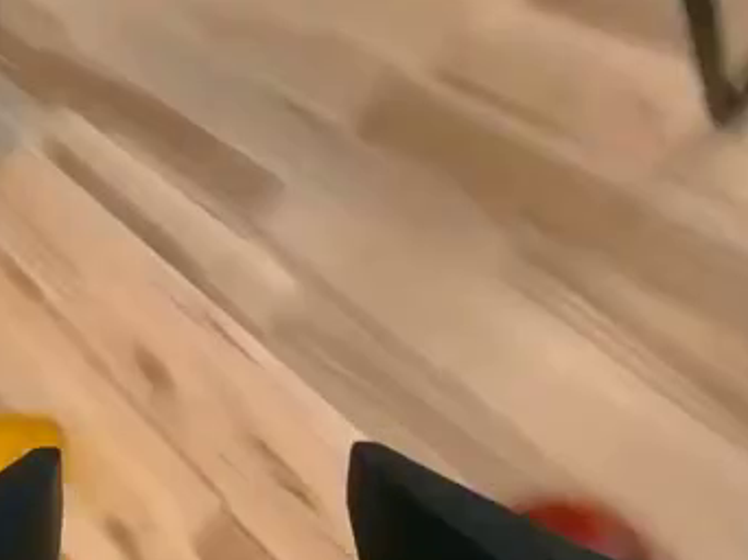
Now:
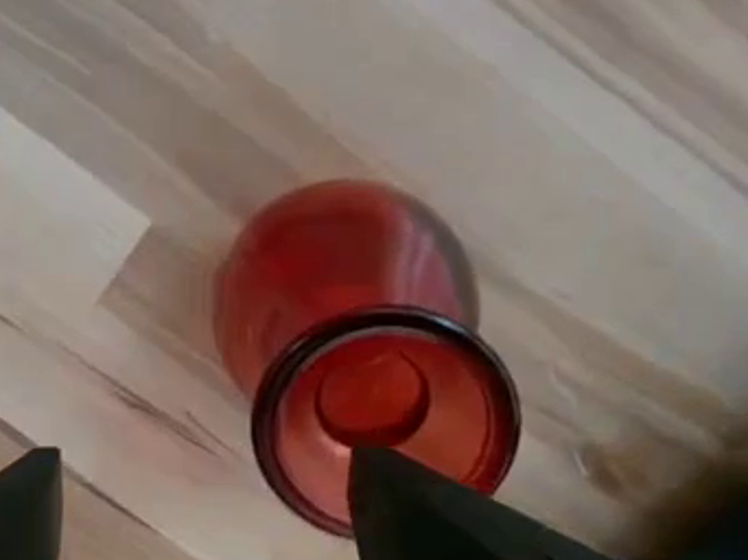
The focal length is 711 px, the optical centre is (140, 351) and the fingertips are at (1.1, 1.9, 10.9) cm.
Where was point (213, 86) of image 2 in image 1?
[494, 439]
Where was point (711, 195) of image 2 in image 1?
out of view
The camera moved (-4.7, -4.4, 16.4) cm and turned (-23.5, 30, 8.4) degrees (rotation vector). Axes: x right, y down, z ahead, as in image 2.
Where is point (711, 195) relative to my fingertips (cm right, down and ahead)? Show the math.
Match in image 1: out of view, so can't triangulate
Estimated depth ≈ 18.9 cm
Right of the camera ≈ 15.4 cm
Down from the camera ≈ -4.2 cm
From the fingertips = (right, down, depth) - fingertips = (15.4, -4.2, 18.9) - (1.1, 1.9, 10.9) = (14.3, -6.1, 8.0) cm
Between the fingers? no
